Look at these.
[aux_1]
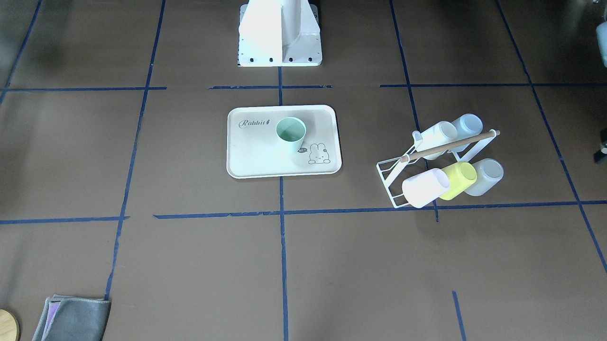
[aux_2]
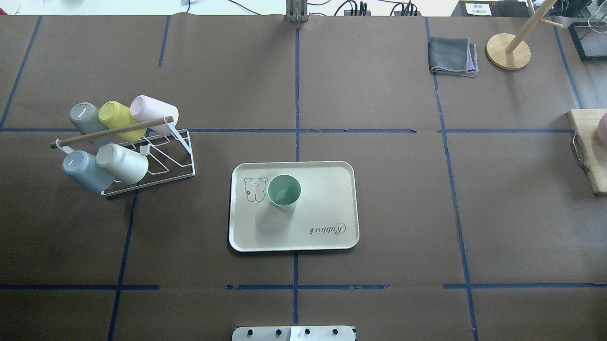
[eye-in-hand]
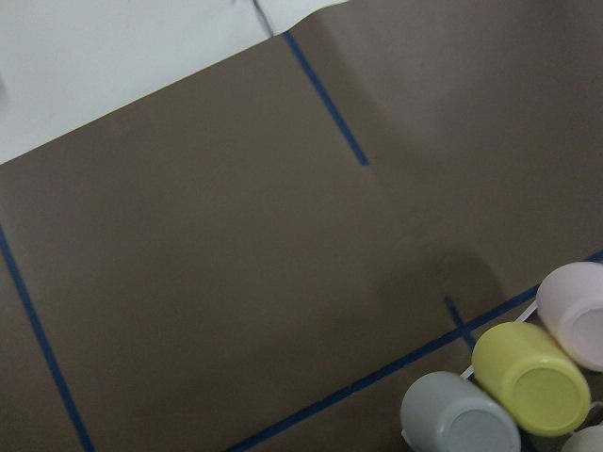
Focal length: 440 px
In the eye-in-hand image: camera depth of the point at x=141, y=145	496mm
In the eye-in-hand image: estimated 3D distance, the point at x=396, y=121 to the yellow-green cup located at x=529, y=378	299mm
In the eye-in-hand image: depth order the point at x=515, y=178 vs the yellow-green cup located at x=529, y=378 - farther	the point at x=515, y=178
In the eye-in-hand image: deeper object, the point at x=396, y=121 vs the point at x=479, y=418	the point at x=396, y=121
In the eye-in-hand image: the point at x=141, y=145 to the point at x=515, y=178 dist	418mm
